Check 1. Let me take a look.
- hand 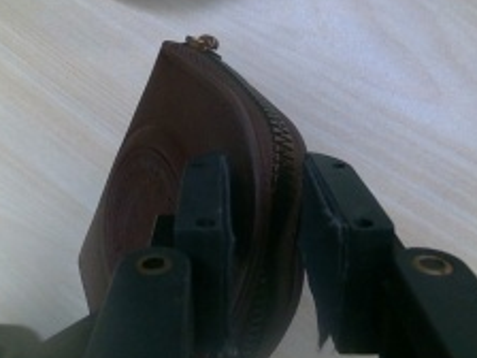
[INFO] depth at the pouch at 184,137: 111 millimeters.
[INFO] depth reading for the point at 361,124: 201 millimeters.
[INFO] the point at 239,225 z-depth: 101 millimeters.
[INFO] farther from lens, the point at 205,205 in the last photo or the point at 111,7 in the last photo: The point at 111,7 in the last photo.
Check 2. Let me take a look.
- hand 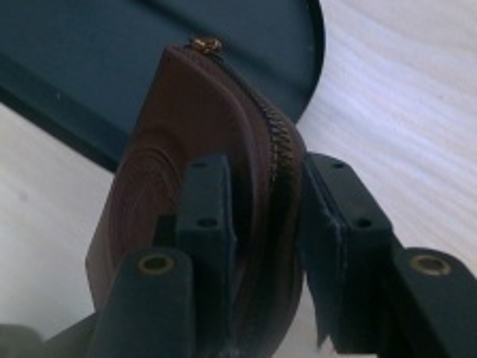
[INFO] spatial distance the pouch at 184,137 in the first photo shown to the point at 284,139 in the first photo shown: 26 millimeters.
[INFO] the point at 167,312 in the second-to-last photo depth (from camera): 61 millimeters.
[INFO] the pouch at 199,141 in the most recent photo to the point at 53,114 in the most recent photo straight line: 193 millimeters.
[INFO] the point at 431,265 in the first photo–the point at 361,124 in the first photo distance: 135 millimeters.
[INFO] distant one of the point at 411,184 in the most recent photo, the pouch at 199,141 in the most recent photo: The point at 411,184 in the most recent photo.
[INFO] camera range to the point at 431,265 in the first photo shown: 73 millimeters.
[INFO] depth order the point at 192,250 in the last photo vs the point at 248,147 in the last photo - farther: The point at 248,147 in the last photo.
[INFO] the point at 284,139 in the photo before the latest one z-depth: 98 millimeters.
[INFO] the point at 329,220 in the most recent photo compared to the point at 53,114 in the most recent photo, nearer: The point at 329,220 in the most recent photo.
